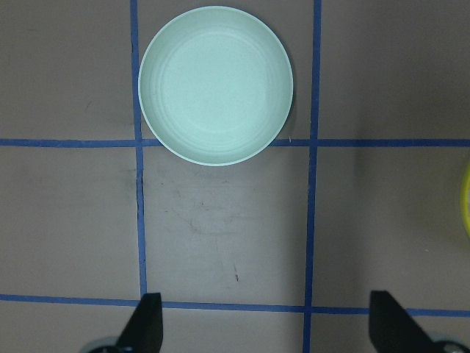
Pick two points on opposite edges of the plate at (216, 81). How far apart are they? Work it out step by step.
Real span ~ 19.9 cm
Edges: (138, 85), (292, 85)
Span in pixels = 292 - 138 = 154 px
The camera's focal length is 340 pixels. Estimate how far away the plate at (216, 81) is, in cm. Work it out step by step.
Distance from the camera = focal length * real span / span in pixels = 340 * 19.9 / 154 = 43.9 cm
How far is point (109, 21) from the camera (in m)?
0.457
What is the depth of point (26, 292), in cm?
51.9
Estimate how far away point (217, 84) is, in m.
0.456
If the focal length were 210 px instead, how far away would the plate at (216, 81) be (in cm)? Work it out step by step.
Distance from the camera = focal length * real span / span in pixels = 210 * 19.9 / 154 = 27.1 cm
